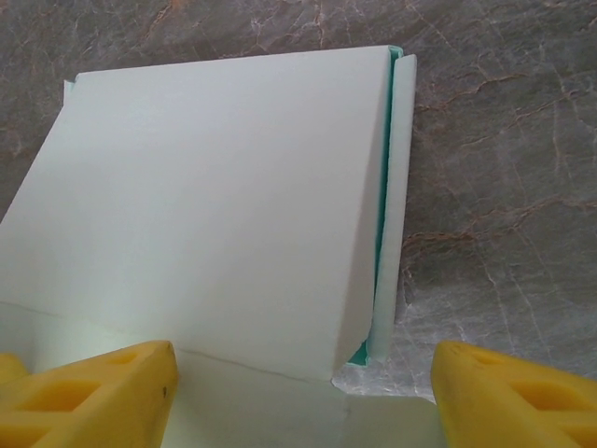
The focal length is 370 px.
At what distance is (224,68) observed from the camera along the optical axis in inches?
5.24

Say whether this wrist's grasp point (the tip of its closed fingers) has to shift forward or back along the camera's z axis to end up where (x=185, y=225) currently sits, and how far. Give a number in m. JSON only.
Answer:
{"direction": "forward", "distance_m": 0.020}

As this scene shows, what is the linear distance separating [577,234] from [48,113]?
0.297m

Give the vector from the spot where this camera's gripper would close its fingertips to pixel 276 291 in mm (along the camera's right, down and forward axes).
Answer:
(-7, -16, 4)

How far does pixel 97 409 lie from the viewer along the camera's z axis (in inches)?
2.38

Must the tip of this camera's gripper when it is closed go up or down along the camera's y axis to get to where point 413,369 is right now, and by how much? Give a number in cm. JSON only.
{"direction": "down", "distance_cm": 2.8}

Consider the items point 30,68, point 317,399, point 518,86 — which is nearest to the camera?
point 317,399

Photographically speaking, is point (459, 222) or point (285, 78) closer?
point (285, 78)

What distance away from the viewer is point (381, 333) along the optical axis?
0.108 m

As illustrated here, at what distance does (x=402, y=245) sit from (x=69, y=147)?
0.468 feet

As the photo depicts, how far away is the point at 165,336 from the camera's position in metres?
0.104

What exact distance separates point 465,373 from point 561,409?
0.66 inches

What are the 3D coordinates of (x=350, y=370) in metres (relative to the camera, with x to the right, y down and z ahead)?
(0.022, 0.068, 0.165)

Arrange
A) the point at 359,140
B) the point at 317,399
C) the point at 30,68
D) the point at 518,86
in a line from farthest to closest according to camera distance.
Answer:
1. the point at 30,68
2. the point at 518,86
3. the point at 359,140
4. the point at 317,399

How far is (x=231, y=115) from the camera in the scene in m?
0.123

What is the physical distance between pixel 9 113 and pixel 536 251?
0.326 meters

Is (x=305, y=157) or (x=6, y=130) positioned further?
(x=6, y=130)

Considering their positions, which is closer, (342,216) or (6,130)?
(342,216)

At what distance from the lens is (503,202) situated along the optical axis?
0.142 m

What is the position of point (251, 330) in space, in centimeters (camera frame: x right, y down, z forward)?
(-1.3, 2.9, 9.6)

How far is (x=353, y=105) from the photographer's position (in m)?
0.111

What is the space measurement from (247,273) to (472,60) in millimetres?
123

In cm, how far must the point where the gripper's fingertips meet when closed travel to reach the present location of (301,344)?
0.5

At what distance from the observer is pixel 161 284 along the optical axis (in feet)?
0.358

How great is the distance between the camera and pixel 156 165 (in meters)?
0.126

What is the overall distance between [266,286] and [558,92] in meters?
0.129

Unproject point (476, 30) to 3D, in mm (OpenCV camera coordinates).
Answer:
(70, -76, 144)
